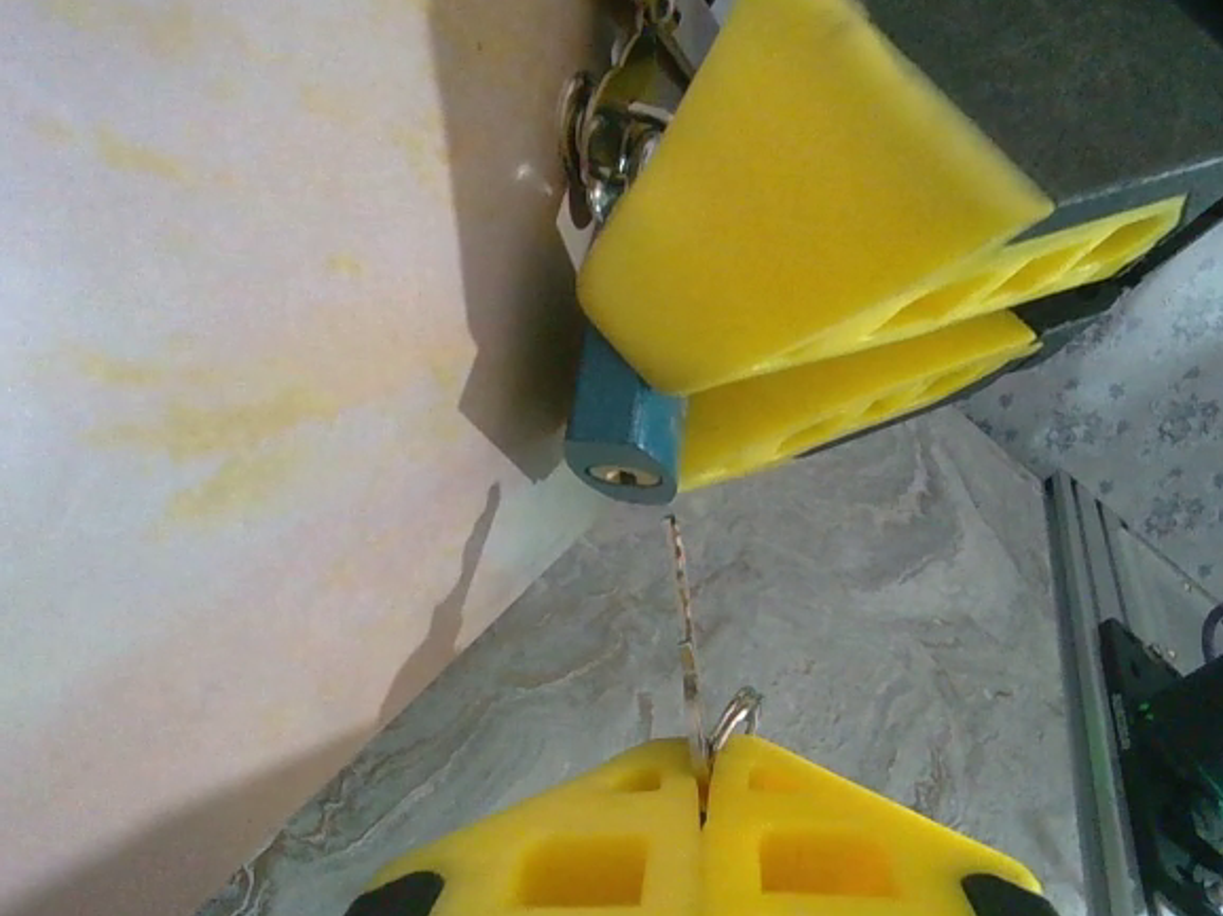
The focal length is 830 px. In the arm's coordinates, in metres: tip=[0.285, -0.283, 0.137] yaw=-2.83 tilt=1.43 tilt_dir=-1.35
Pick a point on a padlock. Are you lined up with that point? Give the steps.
Padlock: pixel (623, 438)
Going straight down, the gripper lands: below the image
Gap right in the image ≈ -0.028 m
Gap up in the image ≈ 0.007 m
Image right, in the arm's axes = (cos(yaw), sin(yaw)) = (cos(-2.83), sin(-2.83)) = (-0.952, -0.307)
Image up, in the arm's axes = (-sin(yaw), cos(yaw)) = (0.307, -0.952)
Move = gap right × image right + gap up × image up = -0.028 × (-0.952, -0.307) + 0.007 × (0.307, -0.952) = (0.029, 0.002) m
Target = tip + move = (0.285, -0.283) + (0.029, 0.002) = (0.314, -0.281) m
Length of the move = √(0.029² + 0.002²) = 0.029 m
Lined up (within 0.02 m)? 0.029 ≥ 0.02, so no
